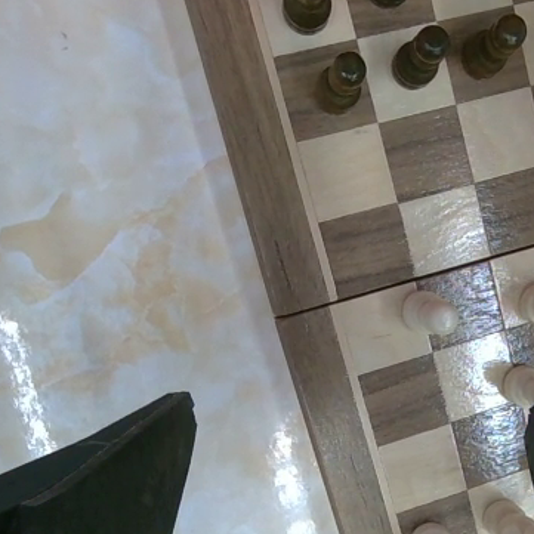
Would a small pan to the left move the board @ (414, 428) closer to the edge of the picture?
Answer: yes
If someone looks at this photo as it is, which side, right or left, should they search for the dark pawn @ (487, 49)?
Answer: right
